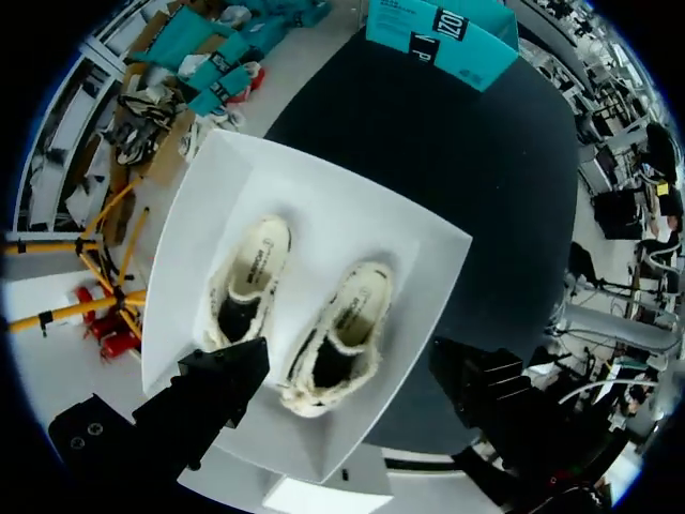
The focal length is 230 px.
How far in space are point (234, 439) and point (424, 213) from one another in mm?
378

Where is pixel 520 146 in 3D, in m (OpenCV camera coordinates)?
(0.373, -0.254, 0.334)

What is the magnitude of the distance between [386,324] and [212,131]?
339mm

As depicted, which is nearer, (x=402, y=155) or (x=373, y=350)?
(x=373, y=350)

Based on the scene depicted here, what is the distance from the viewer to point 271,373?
0.33m

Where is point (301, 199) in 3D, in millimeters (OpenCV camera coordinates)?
(-70, -94, 320)

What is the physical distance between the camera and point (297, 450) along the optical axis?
0.846ft

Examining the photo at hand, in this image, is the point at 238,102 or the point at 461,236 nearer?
the point at 461,236

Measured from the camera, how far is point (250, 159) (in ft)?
0.85

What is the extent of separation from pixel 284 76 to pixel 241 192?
4.187ft

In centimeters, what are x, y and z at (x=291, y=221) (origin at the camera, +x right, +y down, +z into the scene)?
(-8.3, -6.2, 32.1)

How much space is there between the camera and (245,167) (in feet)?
0.93

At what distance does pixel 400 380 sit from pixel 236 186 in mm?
326

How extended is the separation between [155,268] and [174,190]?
1360 millimetres

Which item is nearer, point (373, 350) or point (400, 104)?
point (373, 350)

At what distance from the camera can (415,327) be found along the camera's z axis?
0.23 m

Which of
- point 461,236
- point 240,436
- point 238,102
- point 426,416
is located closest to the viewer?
point 461,236

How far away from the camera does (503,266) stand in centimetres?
34.5

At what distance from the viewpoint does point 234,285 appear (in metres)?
0.28

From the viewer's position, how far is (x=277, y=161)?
0.23 m

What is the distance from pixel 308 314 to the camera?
1.078ft

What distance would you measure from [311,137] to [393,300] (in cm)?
28.7

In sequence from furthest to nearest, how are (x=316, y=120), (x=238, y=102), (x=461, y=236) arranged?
(x=238, y=102), (x=316, y=120), (x=461, y=236)
